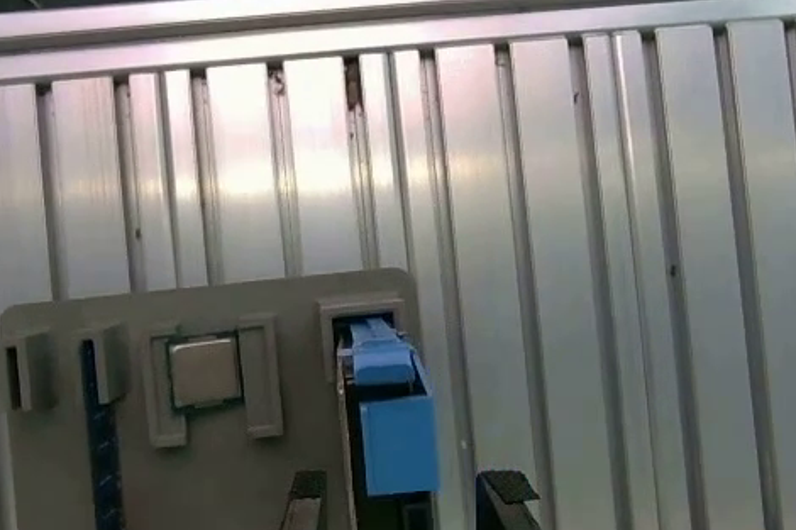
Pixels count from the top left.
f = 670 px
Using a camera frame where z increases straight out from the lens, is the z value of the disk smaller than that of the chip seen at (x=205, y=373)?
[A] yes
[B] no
A
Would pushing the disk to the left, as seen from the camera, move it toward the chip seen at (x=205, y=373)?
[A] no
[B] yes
B
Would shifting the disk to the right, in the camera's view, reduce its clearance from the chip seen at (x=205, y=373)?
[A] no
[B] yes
A
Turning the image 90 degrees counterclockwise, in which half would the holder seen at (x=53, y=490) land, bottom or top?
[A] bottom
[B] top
A
